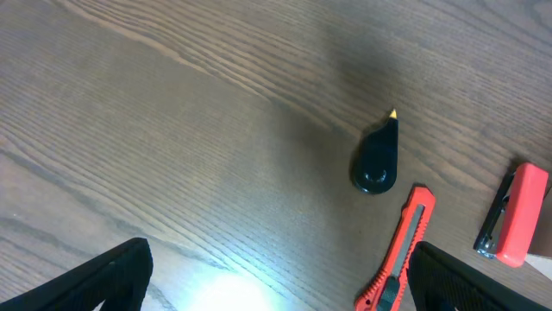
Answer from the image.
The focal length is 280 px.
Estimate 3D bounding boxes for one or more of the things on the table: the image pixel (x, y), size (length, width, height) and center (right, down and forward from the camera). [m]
1. red stapler: [505, 235], [0.101, 0.025, 0.041], [0.233, 0.058, 0.272] m

